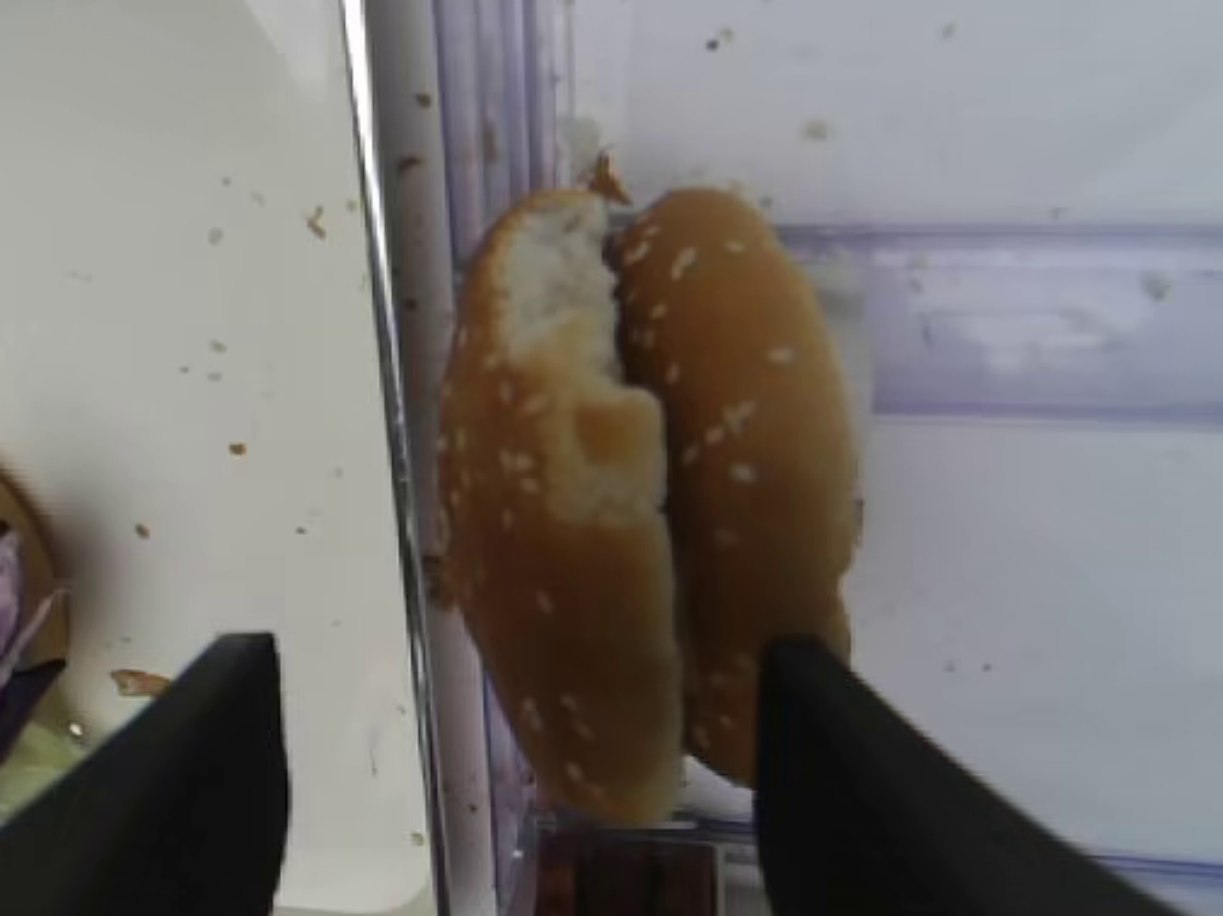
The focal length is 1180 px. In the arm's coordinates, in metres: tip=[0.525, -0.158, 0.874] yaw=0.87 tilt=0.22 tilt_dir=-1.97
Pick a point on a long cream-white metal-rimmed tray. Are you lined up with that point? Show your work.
Long cream-white metal-rimmed tray: pixel (51, 167)
Going straight down, the gripper lands at: (541, 666)
Gap right in the picture ≈ -0.106 m
Gap up in the picture ≈ 0.027 m
Picture right, in the arm's axes = (cos(yaw), sin(yaw)) = (cos(0.87), sin(0.87)) = (0.645, 0.764)
Picture up, in the arm's axes = (-sin(yaw), cos(yaw)) = (-0.764, 0.645)
Move = gap right * picture right + gap up * picture up = -0.106 * (0.645, 0.764) + 0.027 * (-0.764, 0.645) = (-0.089, -0.064) m
New position = tip + move = (0.525, -0.158) + (-0.089, -0.064) = (0.436, -0.222) m
Length of the move = sqrt((-0.089)^2 + (-0.064)^2) = 0.110 m
Lined up (within 0.02 m)? 0.110 >= 0.02, so no
